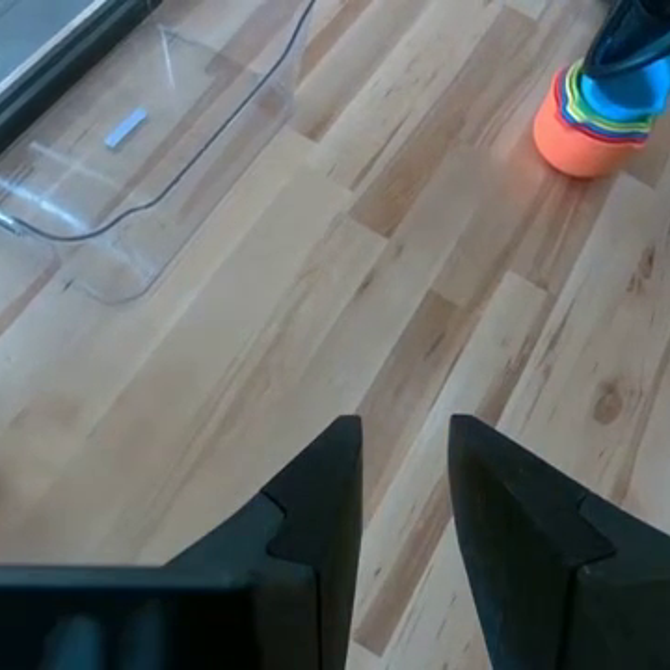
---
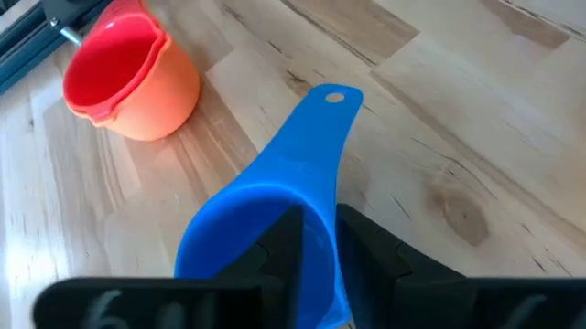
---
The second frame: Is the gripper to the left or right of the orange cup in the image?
right
